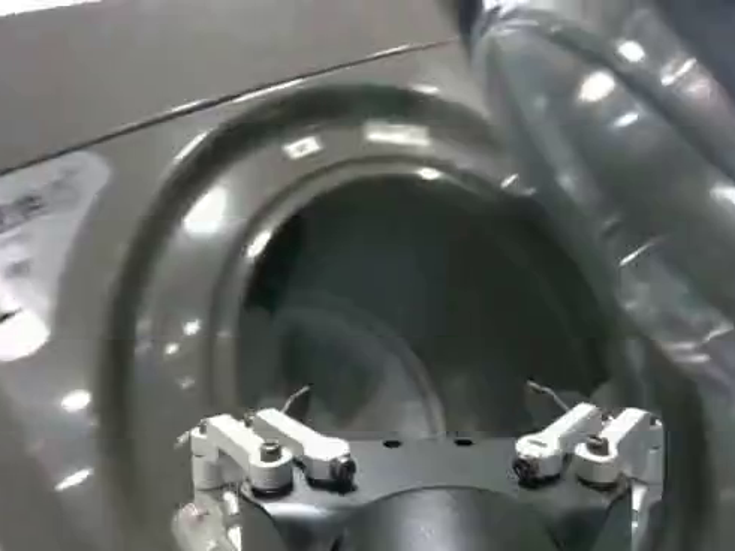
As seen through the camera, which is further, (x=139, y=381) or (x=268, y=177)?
(x=268, y=177)

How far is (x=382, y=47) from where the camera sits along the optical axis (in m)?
0.573

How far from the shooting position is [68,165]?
0.368 metres

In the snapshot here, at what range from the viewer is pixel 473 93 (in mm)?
606

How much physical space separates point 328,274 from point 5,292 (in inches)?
8.58

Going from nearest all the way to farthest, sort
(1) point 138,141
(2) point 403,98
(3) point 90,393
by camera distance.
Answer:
(3) point 90,393
(1) point 138,141
(2) point 403,98

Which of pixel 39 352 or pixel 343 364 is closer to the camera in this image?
pixel 39 352

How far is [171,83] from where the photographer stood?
432 mm

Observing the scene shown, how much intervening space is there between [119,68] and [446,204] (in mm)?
306

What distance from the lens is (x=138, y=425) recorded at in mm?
310

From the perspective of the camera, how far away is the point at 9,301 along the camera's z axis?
325 millimetres

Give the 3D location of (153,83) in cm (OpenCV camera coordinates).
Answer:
(-17.8, -16.1, 42.5)

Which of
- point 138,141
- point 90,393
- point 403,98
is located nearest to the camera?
point 90,393

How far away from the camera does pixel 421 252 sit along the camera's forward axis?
1.543 ft

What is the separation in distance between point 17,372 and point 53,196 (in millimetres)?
122

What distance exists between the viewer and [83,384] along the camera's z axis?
12.48 inches

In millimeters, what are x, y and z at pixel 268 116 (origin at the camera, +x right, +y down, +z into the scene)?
(-82, -133, 420)

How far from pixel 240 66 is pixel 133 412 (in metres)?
0.322

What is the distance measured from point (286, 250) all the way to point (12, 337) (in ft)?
0.603

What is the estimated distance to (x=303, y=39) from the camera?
52.3cm

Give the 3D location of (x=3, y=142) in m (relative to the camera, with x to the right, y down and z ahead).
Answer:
(-0.253, -0.092, 0.361)

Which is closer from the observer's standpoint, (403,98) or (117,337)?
(117,337)

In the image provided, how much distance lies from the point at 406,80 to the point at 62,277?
15.72 inches
